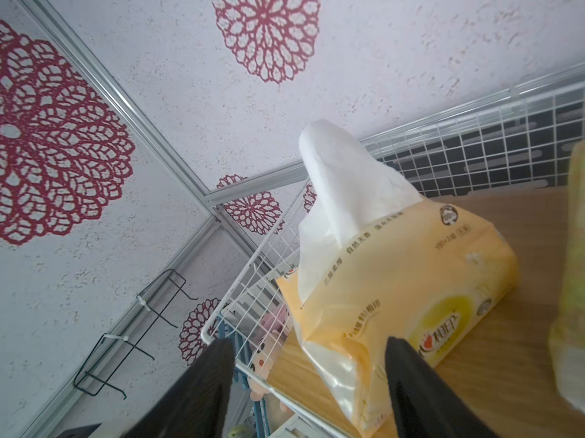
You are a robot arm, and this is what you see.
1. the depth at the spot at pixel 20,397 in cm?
Around 45.2 cm.
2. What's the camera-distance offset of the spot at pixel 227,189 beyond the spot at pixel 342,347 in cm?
50.8 cm more distance.
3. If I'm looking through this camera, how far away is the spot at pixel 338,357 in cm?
The camera is 12.3 cm from the spot at pixel 338,357.
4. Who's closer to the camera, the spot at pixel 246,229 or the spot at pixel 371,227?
The spot at pixel 371,227 is closer.
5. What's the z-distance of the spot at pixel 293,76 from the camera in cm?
Somewhere near 38.9 cm.
